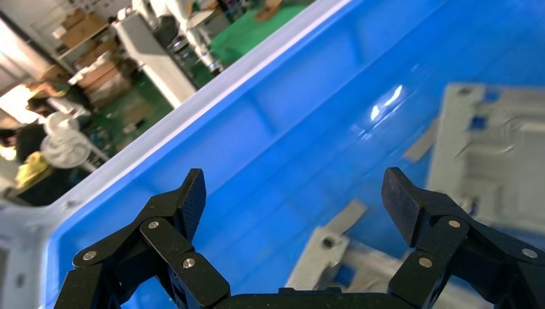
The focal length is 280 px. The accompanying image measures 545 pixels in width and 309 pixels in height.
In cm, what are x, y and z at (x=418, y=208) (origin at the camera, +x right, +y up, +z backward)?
(6.1, -2.1, -11.7)

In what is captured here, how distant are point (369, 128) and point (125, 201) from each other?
23.1 cm

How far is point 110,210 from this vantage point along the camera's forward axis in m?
0.24

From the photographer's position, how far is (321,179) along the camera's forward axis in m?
0.25

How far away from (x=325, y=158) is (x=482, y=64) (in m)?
0.16

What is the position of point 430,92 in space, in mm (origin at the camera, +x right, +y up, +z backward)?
(144, 60, -256)

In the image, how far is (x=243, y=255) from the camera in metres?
0.24

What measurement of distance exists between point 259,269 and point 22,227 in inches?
14.08

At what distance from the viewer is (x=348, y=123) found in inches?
10.71

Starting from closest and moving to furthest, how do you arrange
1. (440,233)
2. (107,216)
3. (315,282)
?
(440,233)
(315,282)
(107,216)

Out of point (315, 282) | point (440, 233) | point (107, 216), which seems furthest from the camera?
point (107, 216)

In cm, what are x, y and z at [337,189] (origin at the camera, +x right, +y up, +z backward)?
(5.5, -2.7, -24.1)

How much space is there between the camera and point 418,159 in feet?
0.74

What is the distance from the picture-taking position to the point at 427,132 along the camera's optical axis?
0.23m

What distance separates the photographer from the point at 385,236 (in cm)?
20.5

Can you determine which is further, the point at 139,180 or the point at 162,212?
the point at 139,180

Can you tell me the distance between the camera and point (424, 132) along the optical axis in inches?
9.33

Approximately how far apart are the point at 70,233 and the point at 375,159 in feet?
0.88

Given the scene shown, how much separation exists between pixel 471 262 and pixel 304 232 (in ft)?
0.47

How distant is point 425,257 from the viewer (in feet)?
0.28

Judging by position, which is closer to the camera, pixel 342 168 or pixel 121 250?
pixel 121 250

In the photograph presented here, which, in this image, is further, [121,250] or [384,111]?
[384,111]

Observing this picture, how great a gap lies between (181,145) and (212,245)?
0.10m
